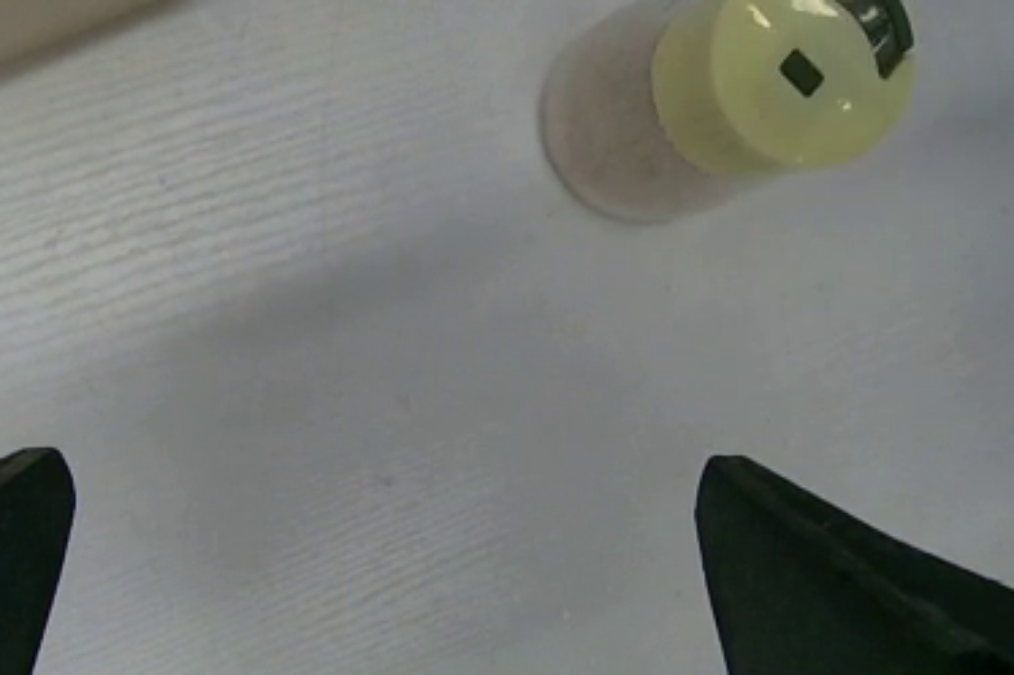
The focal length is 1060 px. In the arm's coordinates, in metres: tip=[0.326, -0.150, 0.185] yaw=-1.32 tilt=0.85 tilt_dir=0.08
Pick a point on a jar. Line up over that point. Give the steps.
Jar: pixel (714, 90)
Where the gripper would land: (297, 385)
Error right in the picture: about 0.078 m
Error up in the picture: about 0.069 m
Picture right, in the arm's axes = (cos(yaw), sin(yaw)) = (cos(-1.32), sin(-1.32)) = (0.248, -0.969)
Picture up, in the arm's axes = (-sin(yaw), cos(yaw)) = (0.969, 0.248)
Move = error right * picture right + error up * picture up = 0.078 * (0.248, -0.969) + 0.069 * (0.969, 0.248) = (0.086, -0.058) m
Goal = tip + move = (0.326, -0.150) + (0.086, -0.058) = (0.412, -0.208) m
Length of the move = sqrt(0.086^2 + (-0.058)^2) = 0.104 m
Lined up before the move (within 0.02 m)? 0.104 >= 0.02, so no
